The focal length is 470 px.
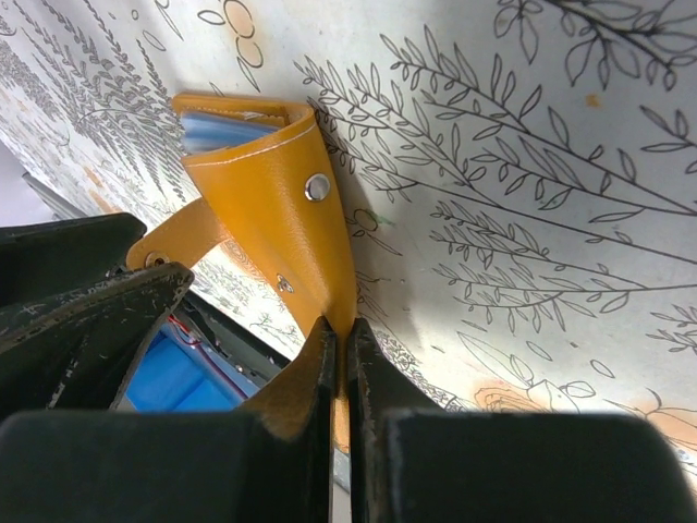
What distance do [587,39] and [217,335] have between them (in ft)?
1.388

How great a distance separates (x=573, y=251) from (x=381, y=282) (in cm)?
7.1

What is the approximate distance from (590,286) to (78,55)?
203mm

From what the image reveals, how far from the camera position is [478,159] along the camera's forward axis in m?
0.091

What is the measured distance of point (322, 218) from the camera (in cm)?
12.1

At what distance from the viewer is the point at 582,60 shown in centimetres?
6.6

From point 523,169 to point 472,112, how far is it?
0.014m

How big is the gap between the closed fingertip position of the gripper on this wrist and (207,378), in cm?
71.1

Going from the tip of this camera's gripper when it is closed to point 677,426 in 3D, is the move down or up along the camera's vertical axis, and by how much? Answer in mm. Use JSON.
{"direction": "down", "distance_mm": 17}

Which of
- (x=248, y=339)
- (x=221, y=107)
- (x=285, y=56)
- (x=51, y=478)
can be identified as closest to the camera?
(x=51, y=478)

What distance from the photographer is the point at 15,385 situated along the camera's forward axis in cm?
14.2

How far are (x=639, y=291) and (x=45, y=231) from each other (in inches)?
7.18

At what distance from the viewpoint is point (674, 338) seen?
8.9 cm

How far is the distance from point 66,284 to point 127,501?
18.0 cm

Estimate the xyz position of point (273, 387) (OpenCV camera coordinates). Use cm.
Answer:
(-1.4, 2.4, 9.0)

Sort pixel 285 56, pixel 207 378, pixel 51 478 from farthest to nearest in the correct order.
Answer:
pixel 207 378 > pixel 285 56 > pixel 51 478

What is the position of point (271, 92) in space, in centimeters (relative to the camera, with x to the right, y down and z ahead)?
(-1.9, -4.3, 11.9)

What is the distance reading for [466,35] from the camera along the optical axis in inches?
2.94

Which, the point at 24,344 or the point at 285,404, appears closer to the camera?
the point at 285,404

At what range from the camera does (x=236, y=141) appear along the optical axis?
0.413 ft

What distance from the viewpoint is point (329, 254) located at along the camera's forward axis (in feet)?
0.412

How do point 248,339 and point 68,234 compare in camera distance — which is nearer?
point 68,234

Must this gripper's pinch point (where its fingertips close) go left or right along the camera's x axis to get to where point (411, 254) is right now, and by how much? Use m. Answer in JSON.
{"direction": "right", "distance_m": 0.019}

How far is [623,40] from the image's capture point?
0.061 metres

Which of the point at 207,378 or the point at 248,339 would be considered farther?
the point at 207,378

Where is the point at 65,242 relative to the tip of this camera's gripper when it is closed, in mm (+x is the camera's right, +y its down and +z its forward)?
(-104, -27, 24)

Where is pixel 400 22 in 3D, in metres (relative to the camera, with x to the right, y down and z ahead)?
(0.009, -0.041, 0.081)
